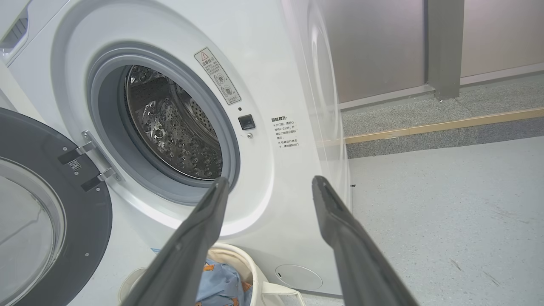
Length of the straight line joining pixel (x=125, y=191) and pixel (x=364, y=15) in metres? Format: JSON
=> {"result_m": 1.171}
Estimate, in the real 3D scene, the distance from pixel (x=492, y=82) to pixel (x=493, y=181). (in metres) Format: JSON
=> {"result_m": 0.604}
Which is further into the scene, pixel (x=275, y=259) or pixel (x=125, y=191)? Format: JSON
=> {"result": "pixel (x=125, y=191)"}
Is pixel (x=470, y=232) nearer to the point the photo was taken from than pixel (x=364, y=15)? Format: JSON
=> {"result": true}
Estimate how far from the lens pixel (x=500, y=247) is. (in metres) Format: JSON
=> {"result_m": 0.488}
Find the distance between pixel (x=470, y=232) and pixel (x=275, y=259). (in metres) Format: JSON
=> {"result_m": 0.539}
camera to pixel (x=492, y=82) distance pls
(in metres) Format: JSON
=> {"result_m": 0.936}
